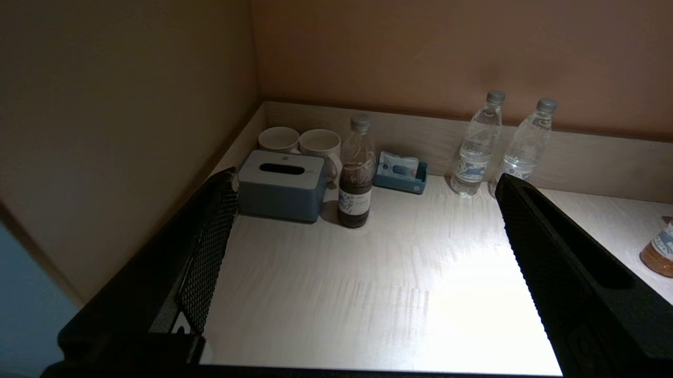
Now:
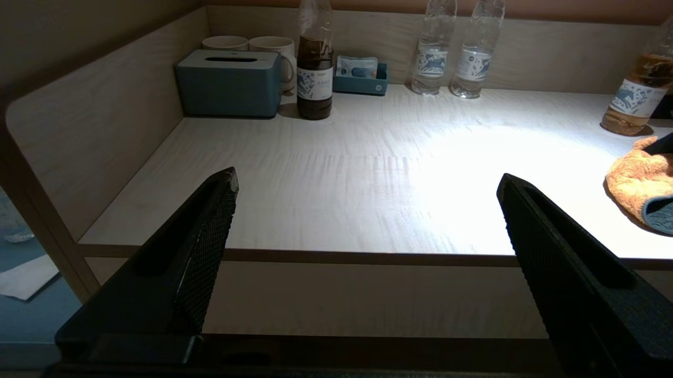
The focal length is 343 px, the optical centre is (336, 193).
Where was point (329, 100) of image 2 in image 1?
[366, 213]
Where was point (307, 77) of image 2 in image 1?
[347, 198]
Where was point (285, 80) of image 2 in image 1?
[330, 175]
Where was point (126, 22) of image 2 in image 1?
[196, 165]
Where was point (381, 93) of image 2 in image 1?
[419, 192]
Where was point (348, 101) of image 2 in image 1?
[387, 199]
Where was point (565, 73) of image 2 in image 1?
[615, 181]
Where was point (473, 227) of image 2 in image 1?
out of view
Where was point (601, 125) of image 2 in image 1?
[641, 256]
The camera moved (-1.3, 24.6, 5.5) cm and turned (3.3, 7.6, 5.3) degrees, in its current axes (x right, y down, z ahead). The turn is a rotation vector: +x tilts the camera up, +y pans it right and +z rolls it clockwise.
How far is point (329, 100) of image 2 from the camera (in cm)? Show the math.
Same point in image 1: (366, 213)
Lens distortion: small
Without the rotation = (366, 213) rotated by (-3.3, -7.6, -5.3) degrees = (323, 232)
Disparity in y = 232 - 100 = 132 px
Pixels from centre = 232 - 193 = 39 px
Depth = (focal length × move down - pixels from centre × move ahead) / disparity = (343 × 24.6 - 39 × 5.5) / 132 = (8437.8 - 214.5) / 132 = 8223.3 / 132 = 62.3 cm
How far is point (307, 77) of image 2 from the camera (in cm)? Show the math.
Same point in image 1: (347, 198)
Lens distortion: small
Without the rotation = (347, 198) rotated by (-3.3, -7.6, -5.3) degrees = (303, 219)
Disparity in y = 219 - 77 = 142 px
Pixels from centre = 219 - 193 = 26 px
Depth = (focal length × move down - pixels from centre × move ahead) / disparity = (343 × 24.6 - 26 × 5.5) / 142 = (8437.8 - 143) / 142 = 8294.8 / 142 = 58.4 cm
